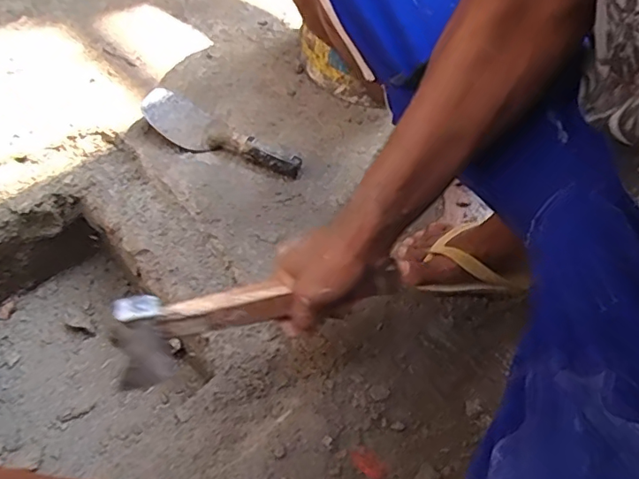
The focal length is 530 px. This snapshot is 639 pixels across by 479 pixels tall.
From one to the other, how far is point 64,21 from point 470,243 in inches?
33.72

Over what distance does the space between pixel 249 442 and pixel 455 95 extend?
0.414 m

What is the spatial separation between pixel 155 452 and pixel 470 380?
0.357 m

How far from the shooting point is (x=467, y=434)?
57.8cm

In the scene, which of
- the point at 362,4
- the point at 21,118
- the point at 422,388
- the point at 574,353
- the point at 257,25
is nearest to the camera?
the point at 574,353

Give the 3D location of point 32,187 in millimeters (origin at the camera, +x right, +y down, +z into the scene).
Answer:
(-426, -77, 769)

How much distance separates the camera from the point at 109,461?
73.5 cm

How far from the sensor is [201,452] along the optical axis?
0.571m

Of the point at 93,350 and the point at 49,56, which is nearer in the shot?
the point at 93,350

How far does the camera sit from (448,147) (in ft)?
1.396

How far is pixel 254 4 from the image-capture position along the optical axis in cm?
108.3

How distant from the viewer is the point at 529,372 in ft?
1.044

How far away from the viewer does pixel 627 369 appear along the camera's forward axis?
290 mm

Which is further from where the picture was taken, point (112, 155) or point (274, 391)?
point (112, 155)

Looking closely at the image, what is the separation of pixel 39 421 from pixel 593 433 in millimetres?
749

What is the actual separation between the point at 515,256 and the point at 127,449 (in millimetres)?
586

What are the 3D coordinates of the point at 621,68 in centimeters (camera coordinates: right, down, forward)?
(17.1, -9.7, 31.4)

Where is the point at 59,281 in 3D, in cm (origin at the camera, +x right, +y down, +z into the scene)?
(-43.9, 7.1, 88.0)

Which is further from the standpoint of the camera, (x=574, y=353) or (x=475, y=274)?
(x=475, y=274)

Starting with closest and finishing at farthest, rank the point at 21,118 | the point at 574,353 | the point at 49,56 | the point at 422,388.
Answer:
the point at 574,353
the point at 422,388
the point at 21,118
the point at 49,56

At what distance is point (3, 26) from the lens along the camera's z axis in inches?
37.89

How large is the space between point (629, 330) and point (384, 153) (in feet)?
0.709

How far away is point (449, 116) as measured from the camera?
41.7cm
